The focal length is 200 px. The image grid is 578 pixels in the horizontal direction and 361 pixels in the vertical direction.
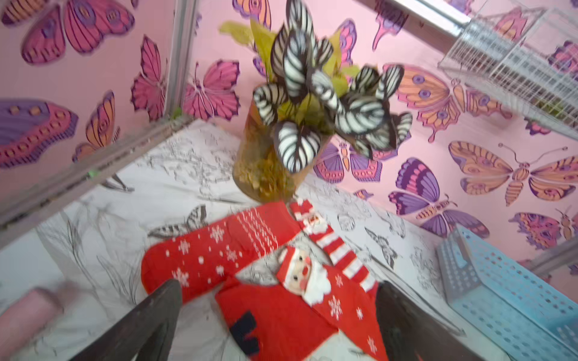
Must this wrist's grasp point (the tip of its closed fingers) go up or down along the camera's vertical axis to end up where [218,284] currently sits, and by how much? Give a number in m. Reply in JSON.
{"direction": "down", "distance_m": 0.076}

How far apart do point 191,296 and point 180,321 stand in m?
0.024

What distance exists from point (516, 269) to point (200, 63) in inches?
35.04

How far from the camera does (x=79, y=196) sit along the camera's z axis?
0.873 ft

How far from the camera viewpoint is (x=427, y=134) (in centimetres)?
51.5

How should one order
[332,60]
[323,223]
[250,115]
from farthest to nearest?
[323,223] → [250,115] → [332,60]

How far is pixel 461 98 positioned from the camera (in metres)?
0.470

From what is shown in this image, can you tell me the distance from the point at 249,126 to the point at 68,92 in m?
0.257

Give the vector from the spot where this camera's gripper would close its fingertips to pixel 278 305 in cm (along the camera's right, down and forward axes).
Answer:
(-0.1, 10.3, 16.2)

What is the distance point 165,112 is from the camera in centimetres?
54.1

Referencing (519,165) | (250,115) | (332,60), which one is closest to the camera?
(332,60)

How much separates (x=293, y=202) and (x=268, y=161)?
115 mm

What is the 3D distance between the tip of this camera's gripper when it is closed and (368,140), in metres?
0.186

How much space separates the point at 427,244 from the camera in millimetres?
533

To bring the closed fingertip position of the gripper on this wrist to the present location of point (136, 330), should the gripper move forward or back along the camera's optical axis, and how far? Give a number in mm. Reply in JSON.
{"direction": "back", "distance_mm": 29}

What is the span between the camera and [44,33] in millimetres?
234

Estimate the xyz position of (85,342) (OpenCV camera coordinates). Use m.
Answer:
(-0.167, 0.134, 0.174)

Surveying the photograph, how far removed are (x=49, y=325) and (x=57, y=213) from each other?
124 mm

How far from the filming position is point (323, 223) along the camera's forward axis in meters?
0.409

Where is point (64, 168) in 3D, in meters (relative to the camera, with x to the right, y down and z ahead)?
(-0.345, -0.013, 0.325)

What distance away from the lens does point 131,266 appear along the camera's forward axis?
0.757 feet

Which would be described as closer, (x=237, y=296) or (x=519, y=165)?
(x=237, y=296)

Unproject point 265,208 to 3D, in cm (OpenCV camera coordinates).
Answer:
(-2.5, 5.5, 37.0)

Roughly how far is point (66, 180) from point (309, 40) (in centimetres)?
39.1

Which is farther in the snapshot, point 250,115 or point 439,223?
point 439,223

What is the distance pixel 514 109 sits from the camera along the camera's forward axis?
1.347ft

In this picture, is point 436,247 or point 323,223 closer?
point 323,223
